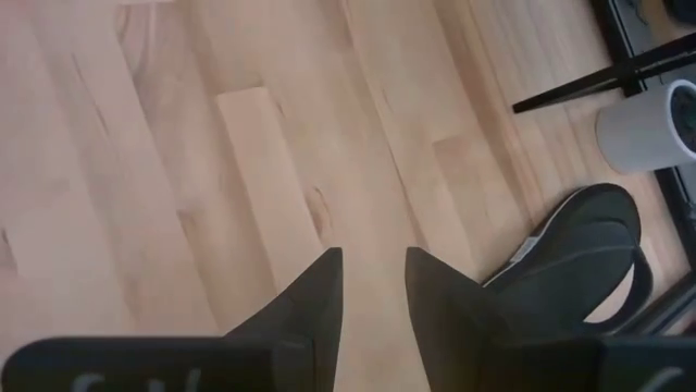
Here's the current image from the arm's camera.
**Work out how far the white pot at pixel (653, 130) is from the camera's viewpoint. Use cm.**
Its depth is about 38.6 cm.

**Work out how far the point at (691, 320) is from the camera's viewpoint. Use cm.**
Its depth is about 43.0 cm.

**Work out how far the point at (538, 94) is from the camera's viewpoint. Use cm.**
Its depth is about 41.1 cm.

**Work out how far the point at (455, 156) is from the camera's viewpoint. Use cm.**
Its depth is about 35.0 cm.

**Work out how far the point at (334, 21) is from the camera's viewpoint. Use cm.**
Its depth is about 32.3 cm.

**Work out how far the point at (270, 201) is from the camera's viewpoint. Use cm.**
Its depth is about 27.4 cm.

